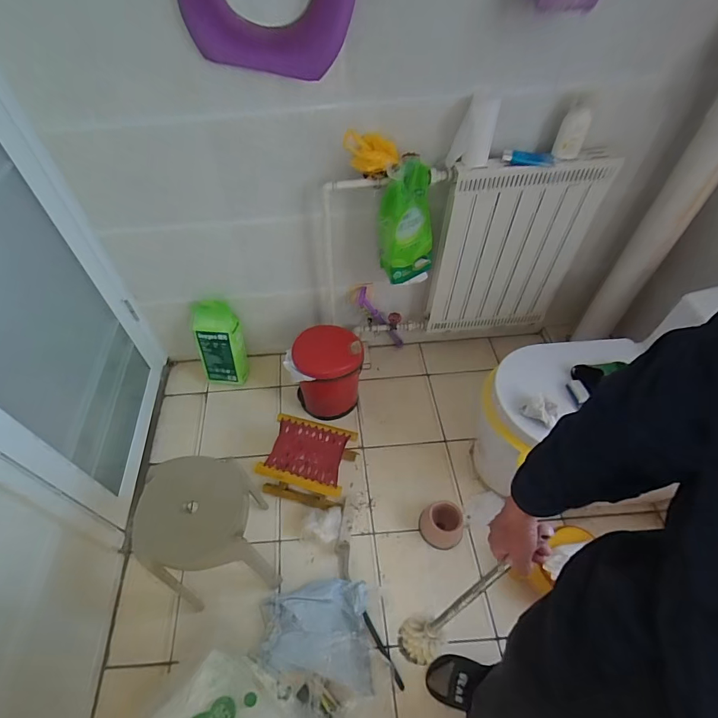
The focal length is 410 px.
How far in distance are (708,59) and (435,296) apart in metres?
0.86

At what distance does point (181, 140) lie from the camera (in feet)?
3.56

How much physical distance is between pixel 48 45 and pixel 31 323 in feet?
2.32

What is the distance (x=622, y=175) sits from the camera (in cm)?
126.6

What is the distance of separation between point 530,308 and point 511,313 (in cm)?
7.3

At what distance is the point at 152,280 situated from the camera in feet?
4.43

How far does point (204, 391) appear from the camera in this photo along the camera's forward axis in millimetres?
1572

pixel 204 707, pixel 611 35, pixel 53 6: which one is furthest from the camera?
pixel 611 35

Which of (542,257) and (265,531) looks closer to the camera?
(265,531)

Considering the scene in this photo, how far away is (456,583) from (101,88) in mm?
1595

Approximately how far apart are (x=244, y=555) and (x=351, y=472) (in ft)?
1.79

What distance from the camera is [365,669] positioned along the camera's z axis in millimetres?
1031

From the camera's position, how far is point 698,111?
3.855 ft

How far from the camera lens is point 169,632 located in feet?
3.51

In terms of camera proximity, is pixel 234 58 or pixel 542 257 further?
pixel 542 257

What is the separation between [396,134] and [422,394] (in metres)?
0.90

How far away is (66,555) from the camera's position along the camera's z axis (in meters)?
1.04

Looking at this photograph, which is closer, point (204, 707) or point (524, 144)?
point (204, 707)

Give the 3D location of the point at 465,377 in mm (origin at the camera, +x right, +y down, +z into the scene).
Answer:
(415, 79, 1666)

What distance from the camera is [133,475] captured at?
1.29m

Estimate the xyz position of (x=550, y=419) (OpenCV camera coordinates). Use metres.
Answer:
(0.454, 0.148, 1.021)

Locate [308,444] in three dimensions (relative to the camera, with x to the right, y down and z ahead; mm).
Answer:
(-165, 275, 1286)

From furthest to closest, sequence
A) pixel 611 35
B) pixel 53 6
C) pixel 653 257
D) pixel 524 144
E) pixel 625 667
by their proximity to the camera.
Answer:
pixel 653 257
pixel 524 144
pixel 611 35
pixel 53 6
pixel 625 667
